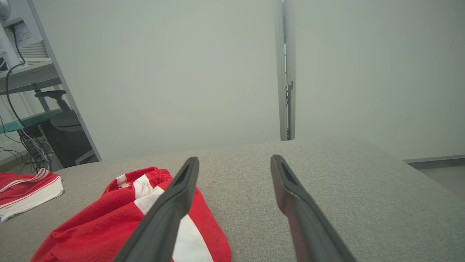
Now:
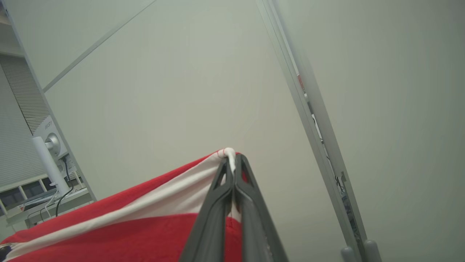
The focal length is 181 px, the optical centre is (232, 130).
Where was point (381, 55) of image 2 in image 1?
out of view
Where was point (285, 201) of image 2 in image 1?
[247, 98]
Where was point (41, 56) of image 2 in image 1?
out of view
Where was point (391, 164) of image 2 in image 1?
[324, 82]
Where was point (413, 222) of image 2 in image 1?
[327, 126]
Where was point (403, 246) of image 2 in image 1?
[317, 142]
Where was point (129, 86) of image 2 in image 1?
out of view
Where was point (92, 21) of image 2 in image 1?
out of view
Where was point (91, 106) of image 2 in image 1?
out of view
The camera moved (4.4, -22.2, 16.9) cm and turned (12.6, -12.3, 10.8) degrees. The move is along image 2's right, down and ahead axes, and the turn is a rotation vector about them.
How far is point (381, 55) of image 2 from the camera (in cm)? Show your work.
In image 1: out of view, so can't triangulate
Estimated depth ≈ 48.1 cm
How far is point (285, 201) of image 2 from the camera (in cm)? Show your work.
In image 1: (247, 98)
Lens distortion: small
Corrected for the turn = (247, 98) rotated by (-12.6, 12.3, -10.8) degrees = (284, 132)
Shift in y = 132 − 201 = -69 px
Pixels from centre = 132 − 130 = 2 px
Depth = (focal length × move down − pixels from centre × move ahead) / shift = (181 × (-22.2) − 2 × 16.9) / (-69) = (-4018.2 − 33.8) / (-69) = -4052 / (-69) = 58.7 cm
